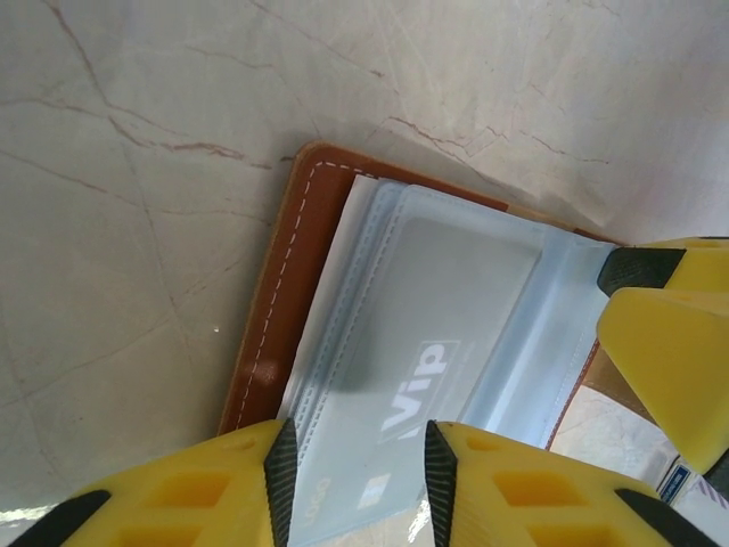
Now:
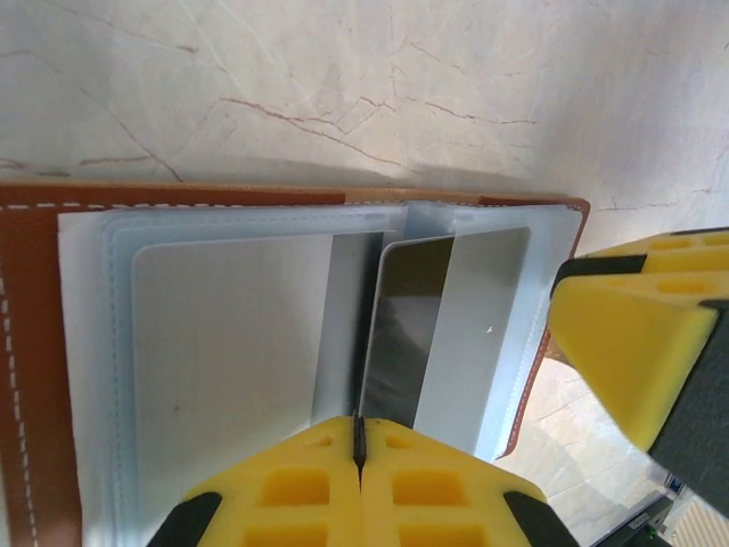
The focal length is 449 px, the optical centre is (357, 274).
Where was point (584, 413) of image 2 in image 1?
[593, 433]
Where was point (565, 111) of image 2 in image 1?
[632, 155]
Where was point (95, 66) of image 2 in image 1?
[311, 80]
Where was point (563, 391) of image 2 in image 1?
[581, 410]
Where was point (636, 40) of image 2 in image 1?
[697, 99]
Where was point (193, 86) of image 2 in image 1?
[373, 104]
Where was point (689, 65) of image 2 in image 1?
out of view
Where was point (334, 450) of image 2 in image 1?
moved
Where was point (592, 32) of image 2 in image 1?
[666, 89]
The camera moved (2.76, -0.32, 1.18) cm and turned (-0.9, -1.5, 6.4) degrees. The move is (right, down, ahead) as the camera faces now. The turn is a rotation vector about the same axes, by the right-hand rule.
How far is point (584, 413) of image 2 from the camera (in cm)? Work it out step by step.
Match in image 1: (593, 433)
Lens distortion: small
Without the rotation = (593, 433) rotated by (0.9, 1.5, -6.4) degrees = (623, 399)
Shift in x = 623 - 584 = 39 px
Pixels from centre = 623 - 357 = 266 px
Depth = (focal length * move right - pixels from centre * move ahead) / shift = (449 * 2.76 - 266 * 1.18) / 39 = (1239.24 - 313.88) / 39 = 925.36 / 39 = 23.7 cm
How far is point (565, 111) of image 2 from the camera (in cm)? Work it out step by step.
Match in image 1: (632, 155)
Lens distortion: small
Without the rotation = (632, 155) rotated by (0.9, 1.5, -6.4) degrees = (634, 114)
Shift in x = 634 - 565 = 69 px
Pixels from centre = 634 - 357 = 277 px
Depth = (focal length * move right - pixels from centre * move ahead) / shift = (449 * 2.76 - 277 * 1.18) / 69 = (1239.24 - 326.86) / 69 = 912.38 / 69 = 13.2 cm
